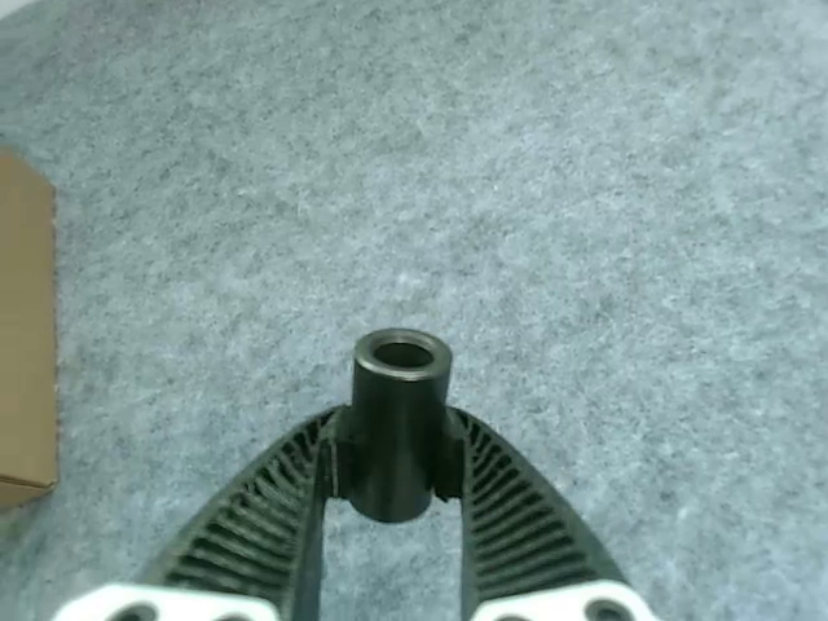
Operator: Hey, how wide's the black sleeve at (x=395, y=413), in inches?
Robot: I'd say 0.8 inches.
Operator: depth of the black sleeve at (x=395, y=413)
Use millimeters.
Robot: Close to 108 millimeters.
